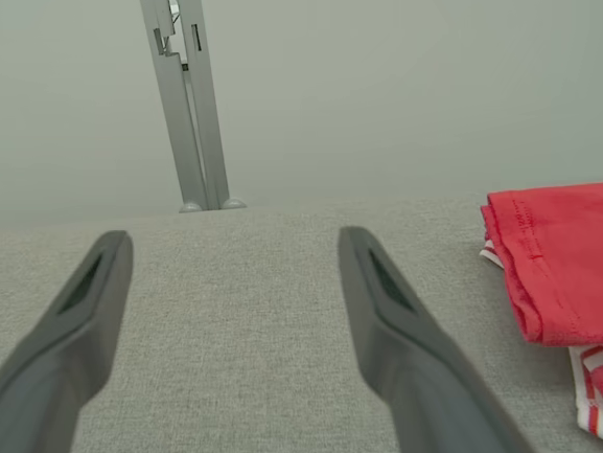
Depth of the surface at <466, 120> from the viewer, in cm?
Roughly 74.0 centimetres from the viewpoint.

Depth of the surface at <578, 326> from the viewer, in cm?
Roughly 25.3 centimetres from the viewpoint.

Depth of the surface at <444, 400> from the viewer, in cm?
Roughly 7.4 centimetres from the viewpoint.

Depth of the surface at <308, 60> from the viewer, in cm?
Roughly 69.5 centimetres from the viewpoint.

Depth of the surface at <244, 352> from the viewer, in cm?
Roughly 29.9 centimetres from the viewpoint.

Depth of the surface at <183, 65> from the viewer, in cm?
Roughly 69.5 centimetres from the viewpoint.

